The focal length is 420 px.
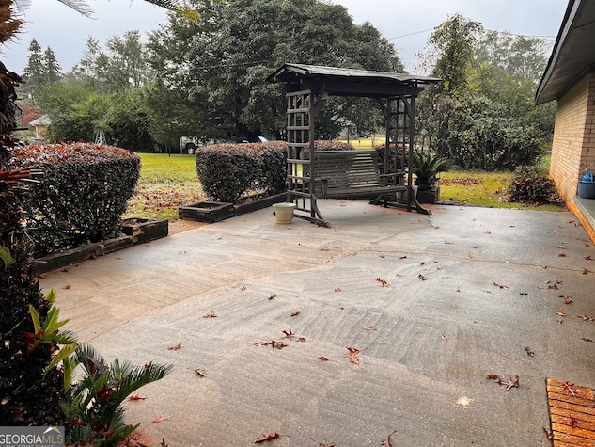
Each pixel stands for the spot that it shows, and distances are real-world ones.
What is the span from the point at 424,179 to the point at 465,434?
800cm

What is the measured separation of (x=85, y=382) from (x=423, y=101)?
1749 cm

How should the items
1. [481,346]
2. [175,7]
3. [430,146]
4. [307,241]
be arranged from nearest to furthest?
1. [175,7]
2. [481,346]
3. [307,241]
4. [430,146]

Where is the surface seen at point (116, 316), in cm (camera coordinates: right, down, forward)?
(-156, 80, 358)

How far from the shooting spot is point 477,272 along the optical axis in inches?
186

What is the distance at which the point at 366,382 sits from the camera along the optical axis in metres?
2.60

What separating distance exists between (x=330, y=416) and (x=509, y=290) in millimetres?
2738

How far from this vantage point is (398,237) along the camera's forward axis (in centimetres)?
644

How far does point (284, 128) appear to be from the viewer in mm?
20496

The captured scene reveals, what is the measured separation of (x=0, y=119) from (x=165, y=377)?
1.77 metres

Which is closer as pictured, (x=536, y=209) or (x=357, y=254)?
(x=357, y=254)

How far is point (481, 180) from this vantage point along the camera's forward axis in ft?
44.8

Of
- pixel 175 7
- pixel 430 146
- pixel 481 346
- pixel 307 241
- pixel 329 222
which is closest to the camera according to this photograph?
pixel 175 7

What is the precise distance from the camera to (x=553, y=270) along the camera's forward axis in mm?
4759

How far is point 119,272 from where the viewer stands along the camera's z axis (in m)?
4.77

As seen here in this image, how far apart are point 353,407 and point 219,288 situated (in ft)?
7.33

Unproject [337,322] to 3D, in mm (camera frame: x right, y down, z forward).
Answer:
(336, 820, 3452)

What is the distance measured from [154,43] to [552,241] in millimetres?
25218

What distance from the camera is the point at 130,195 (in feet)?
19.3

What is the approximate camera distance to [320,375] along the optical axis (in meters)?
2.68

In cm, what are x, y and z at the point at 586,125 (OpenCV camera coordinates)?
(515, -174, 740)

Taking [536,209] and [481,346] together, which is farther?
[536,209]

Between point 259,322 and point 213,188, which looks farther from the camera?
point 213,188
